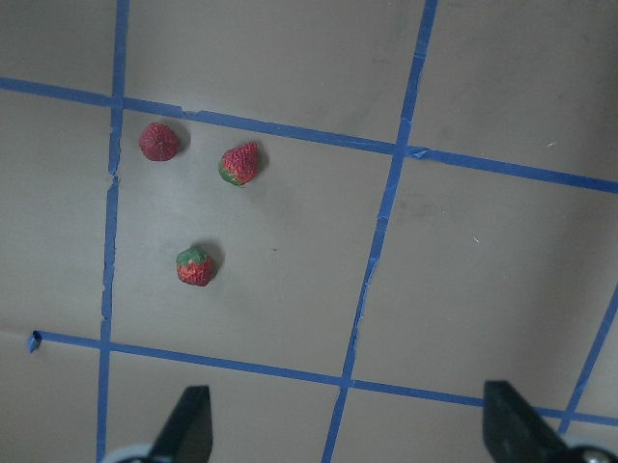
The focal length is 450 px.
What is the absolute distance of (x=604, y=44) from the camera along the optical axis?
360 mm

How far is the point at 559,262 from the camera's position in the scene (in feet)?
1.36

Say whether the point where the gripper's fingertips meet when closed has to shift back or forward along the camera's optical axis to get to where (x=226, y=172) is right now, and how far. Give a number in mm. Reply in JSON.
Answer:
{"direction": "forward", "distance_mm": 206}

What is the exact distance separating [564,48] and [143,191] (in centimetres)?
37.4

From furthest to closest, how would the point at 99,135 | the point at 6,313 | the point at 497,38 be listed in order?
the point at 6,313 → the point at 99,135 → the point at 497,38

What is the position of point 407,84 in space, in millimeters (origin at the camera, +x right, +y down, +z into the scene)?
(80, -123, 371)

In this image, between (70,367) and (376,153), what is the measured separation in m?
0.37

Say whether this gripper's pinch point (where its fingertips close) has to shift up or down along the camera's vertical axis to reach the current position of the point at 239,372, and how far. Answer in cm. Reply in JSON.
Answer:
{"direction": "down", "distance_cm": 8.4}

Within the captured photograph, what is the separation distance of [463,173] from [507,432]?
29.6 cm

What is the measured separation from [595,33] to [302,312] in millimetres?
343

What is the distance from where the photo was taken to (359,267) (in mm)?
418

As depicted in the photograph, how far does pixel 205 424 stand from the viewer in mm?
139

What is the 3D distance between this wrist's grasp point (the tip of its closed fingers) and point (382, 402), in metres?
0.33

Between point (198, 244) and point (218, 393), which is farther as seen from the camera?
point (218, 393)

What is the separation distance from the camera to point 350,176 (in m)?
0.39

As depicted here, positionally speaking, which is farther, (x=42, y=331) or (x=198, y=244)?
(x=42, y=331)

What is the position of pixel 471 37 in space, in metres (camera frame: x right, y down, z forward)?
(0.130, -0.158, 0.360)

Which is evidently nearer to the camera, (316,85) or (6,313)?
(316,85)

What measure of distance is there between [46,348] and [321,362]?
0.27m

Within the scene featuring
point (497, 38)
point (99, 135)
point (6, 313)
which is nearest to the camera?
point (497, 38)

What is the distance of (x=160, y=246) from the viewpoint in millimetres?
415

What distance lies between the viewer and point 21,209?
40.5cm

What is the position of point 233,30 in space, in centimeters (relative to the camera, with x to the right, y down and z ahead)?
(-6.2, -16.3, 36.0)

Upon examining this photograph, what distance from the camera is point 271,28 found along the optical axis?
360mm

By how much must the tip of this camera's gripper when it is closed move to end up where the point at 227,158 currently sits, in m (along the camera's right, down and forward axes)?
(-0.080, -0.119, 0.206)

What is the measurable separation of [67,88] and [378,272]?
0.31 m

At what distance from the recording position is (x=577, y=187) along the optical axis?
0.39m
